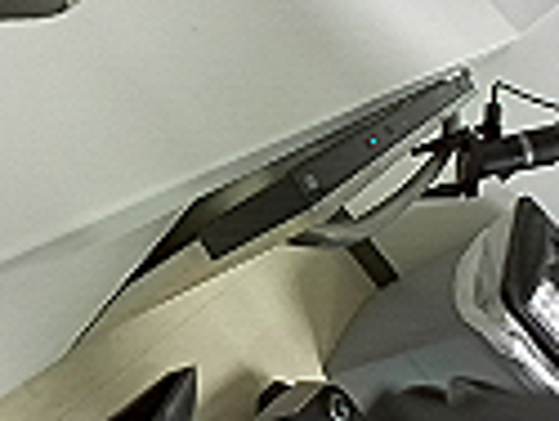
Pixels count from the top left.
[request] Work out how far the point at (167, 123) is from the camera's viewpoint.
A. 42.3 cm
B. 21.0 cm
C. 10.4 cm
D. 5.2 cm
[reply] B
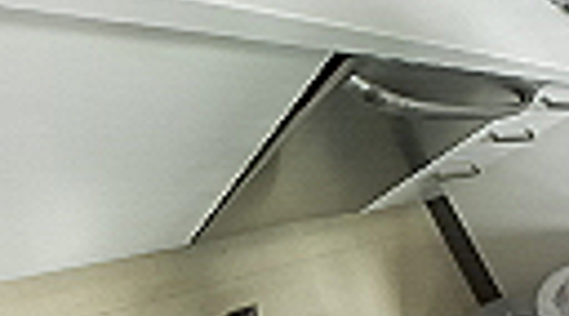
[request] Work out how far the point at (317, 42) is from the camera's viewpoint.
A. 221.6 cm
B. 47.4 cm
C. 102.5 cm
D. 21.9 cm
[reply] B
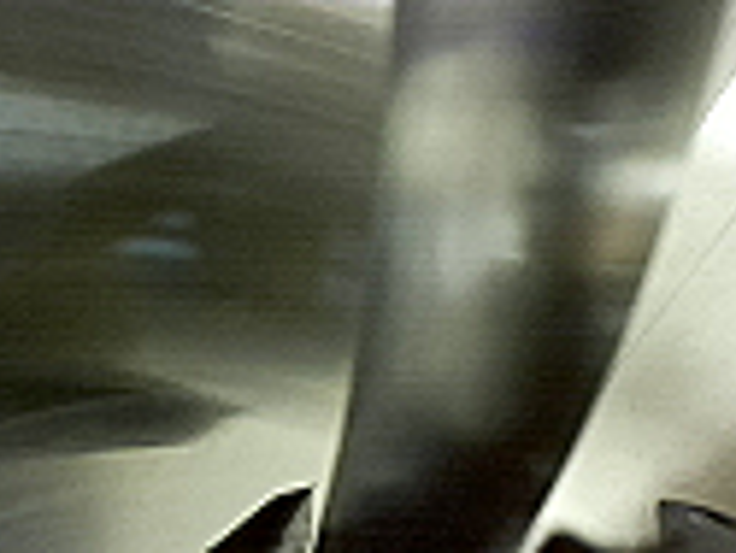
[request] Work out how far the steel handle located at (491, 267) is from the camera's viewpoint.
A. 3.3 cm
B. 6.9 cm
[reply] B
